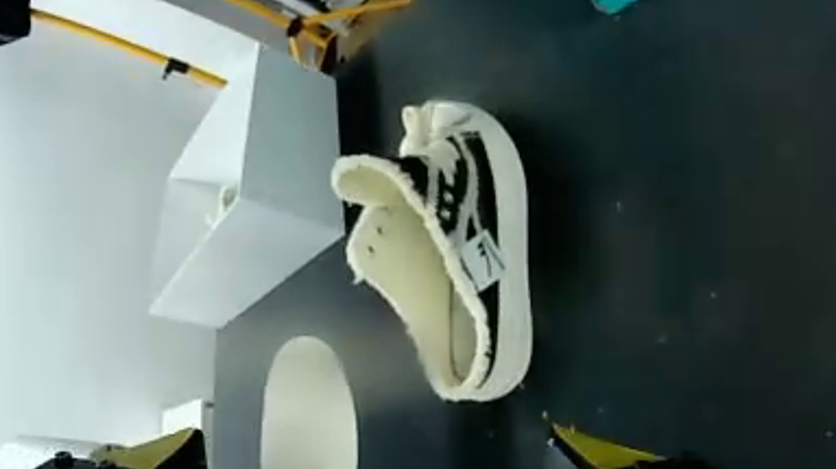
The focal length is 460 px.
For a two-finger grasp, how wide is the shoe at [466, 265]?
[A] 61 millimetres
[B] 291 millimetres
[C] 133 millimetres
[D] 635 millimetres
C

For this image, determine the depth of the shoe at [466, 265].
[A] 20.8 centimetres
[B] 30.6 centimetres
B

